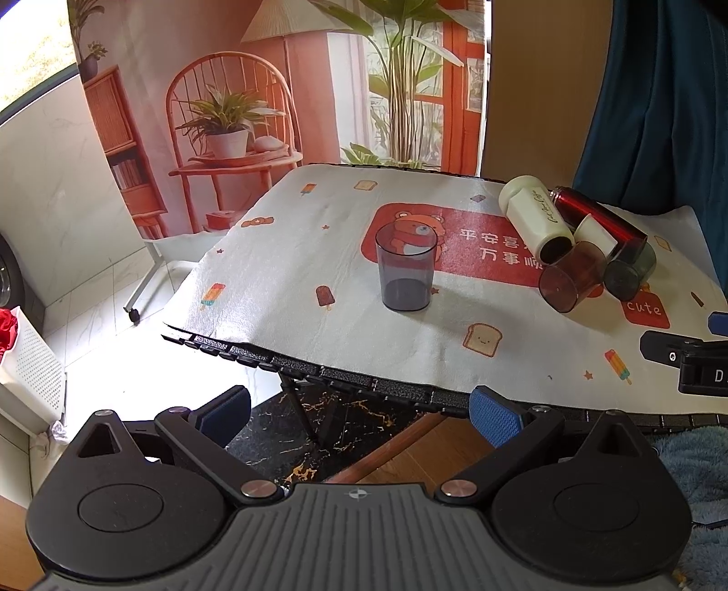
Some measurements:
(1) Compute the depth of the table at [282, 291] in camera coordinates. Use a full sentence.
Solution: The camera sees the table at [282, 291] at a depth of 17.0 in.
(2) Compute the depth of the spot at pixel [441, 552] in camera coordinates. Use a full sentence.
Solution: The camera sees the spot at pixel [441, 552] at a depth of 1.7 in.
(3) Compute the depth of the spot at pixel [78, 307] in camera coordinates. Use a full sentence.
Solution: The camera sees the spot at pixel [78, 307] at a depth of 45.8 in.
(4) Compute the depth of the spot at pixel [262, 294] in camera coordinates. Use a full sentence.
Solution: The camera sees the spot at pixel [262, 294] at a depth of 16.9 in.
(5) Compute the depth of the spot at pixel [273, 220] in camera coordinates. Use a full sentence.
Solution: The camera sees the spot at pixel [273, 220] at a depth of 21.9 in.
(6) Compute the depth of the spot at pixel [388, 409] in camera coordinates. Use a full sentence.
Solution: The camera sees the spot at pixel [388, 409] at a depth of 32.3 in.
(7) Range to the spot at pixel [424, 37]? Use a full sentence.
Solution: The distance between the lens and the spot at pixel [424, 37] is 23.0 in.
